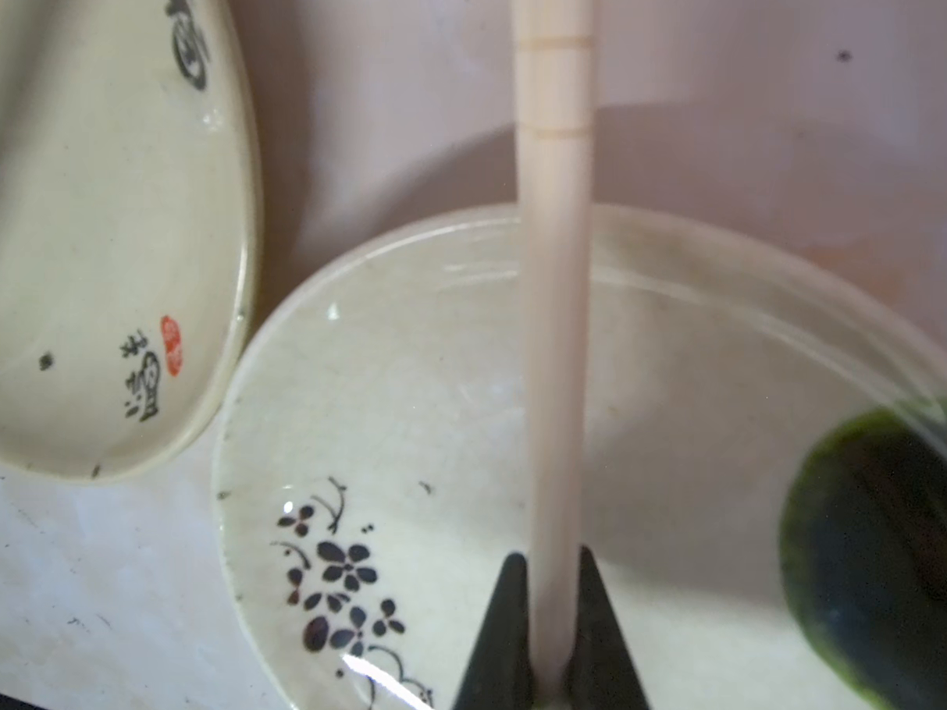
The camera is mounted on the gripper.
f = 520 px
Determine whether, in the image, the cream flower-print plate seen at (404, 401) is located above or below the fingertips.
above
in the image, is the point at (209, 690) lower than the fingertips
yes
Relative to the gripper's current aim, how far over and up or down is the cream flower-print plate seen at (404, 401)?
left: 2.8 cm, up: 2.6 cm
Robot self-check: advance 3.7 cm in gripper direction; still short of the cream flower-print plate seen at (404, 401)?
no
